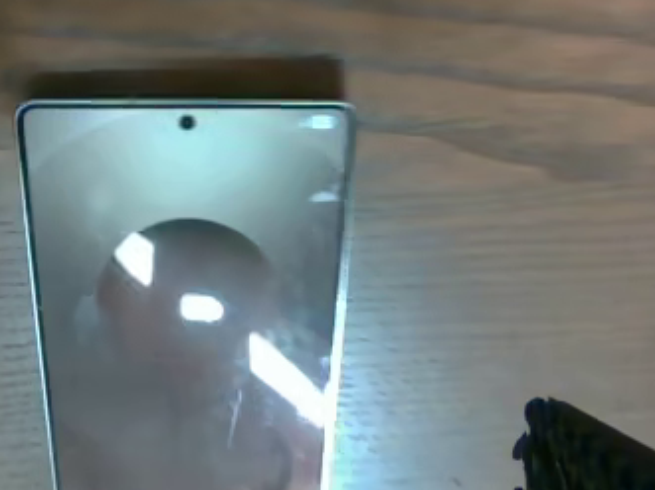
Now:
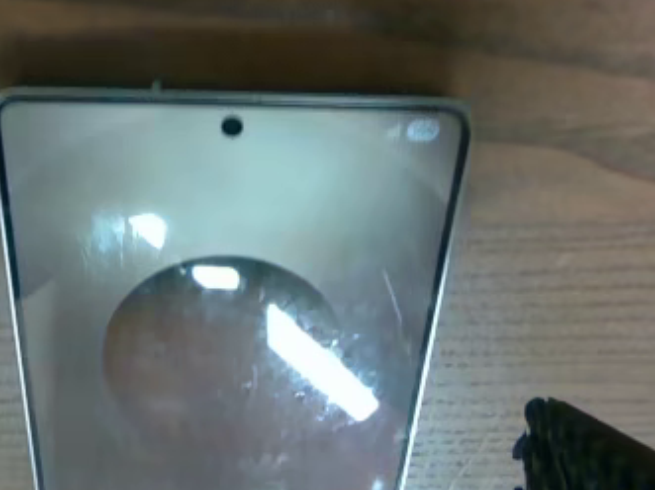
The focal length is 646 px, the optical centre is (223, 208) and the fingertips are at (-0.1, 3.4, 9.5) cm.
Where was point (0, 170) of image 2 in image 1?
[23, 157]
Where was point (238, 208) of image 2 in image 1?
[193, 182]
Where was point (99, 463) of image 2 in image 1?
[97, 388]
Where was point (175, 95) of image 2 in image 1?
[146, 102]
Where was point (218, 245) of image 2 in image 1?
[180, 211]
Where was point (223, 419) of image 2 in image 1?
[192, 350]
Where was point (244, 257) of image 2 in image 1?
[200, 219]
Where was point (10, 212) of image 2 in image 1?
[29, 188]
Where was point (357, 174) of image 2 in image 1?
[278, 155]
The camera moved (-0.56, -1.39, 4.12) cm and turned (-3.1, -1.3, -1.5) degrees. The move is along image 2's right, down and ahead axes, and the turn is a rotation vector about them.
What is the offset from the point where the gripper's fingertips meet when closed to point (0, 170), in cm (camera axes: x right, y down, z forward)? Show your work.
Same point in image 1: (23, 157)
Lens distortion: small
Corrected for the turn = (23, 157) rotated by (3.1, 1.3, 1.5) degrees = (40, 117)
Shift in y = 117 - 170 = -53 px
Pixels from centre = 117 - 208 = -91 px
Depth = (focal length * move down - pixels from centre * move ahead) / shift = (646 * (-1.39) - (-91) * 4.12) / (-53) = (-897.94 - (-374.92)) / (-53) = -523.02 / (-53) = 9.9 cm
Right of the camera = (x - centre x) * depth / focal length = (0 - 223) * 9.9 / 646 = -3.4 cm
Down from the camera = (y - centre y) * depth / focal length = (170 - 208) * 9.9 / 646 = -0.6 cm
Offset = (right, down, depth) - fingertips = (-3.4, -0.6, 9.9) - (-0.1, 3.4, 9.5) = (-3.3, -4.0, 0.4) cm
Between the fingers? no
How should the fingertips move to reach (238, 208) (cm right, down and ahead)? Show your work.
Same point in image 1: (193, 182)
Lens distortion: small
Corrected for the turn = (193, 182) rotated by (3.1, 1.3, 1.5) degrees = (209, 146)
Shift in y = 146 - 208 = -62 px
Pixels from centre = 146 - 208 = -62 px
Depth = (focal length * move down - pixels from centre * move ahead) / shift = (646 * (-1.39) - (-62) * 4.12) / (-62) = (-897.94 - (-255.44)) / (-62) = -642.5 / (-62) = 10.4 cm
Right of the camera = (x - centre x) * depth / focal length = (238 - 223) * 10.4 / 646 = 0.2 cm
Down from the camera = (y - centre y) * depth / focal length = (208 - 208) * 10.4 / 646 = 0.0 cm
Offset = (right, down, depth) - fingertips = (0.2, 0.0, 10.4) - (-0.1, 3.4, 9.5) = (0.3, -3.4, 0.9) cm
Between the fingers? no
